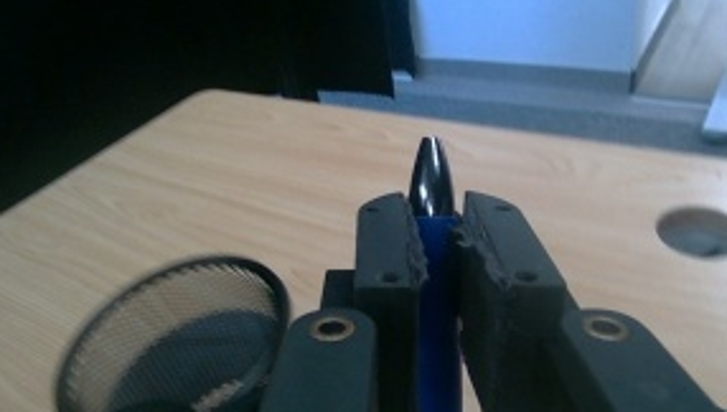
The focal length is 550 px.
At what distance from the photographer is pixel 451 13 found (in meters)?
1.853

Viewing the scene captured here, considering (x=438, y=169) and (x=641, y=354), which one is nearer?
(x=641, y=354)

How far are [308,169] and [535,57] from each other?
1.517m

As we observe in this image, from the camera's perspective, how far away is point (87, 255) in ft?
1.455

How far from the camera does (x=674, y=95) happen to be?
1.609 metres

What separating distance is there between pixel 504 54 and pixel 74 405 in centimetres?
183.0

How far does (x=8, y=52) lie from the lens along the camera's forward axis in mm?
1077

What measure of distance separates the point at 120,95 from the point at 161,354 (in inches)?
46.76

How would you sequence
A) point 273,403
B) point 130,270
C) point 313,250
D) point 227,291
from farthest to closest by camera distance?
point 130,270 → point 313,250 → point 227,291 → point 273,403

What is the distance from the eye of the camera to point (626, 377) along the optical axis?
0.060 meters

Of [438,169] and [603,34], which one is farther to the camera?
[603,34]

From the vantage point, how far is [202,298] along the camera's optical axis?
0.809 ft

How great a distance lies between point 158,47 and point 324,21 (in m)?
0.494

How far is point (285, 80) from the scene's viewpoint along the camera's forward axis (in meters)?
1.710

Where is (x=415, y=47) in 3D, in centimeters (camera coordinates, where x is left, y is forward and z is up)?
(-19.1, 199.2, 57.4)

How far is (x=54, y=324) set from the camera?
385 mm

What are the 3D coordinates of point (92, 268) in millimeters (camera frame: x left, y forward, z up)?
(205, 428, -47)
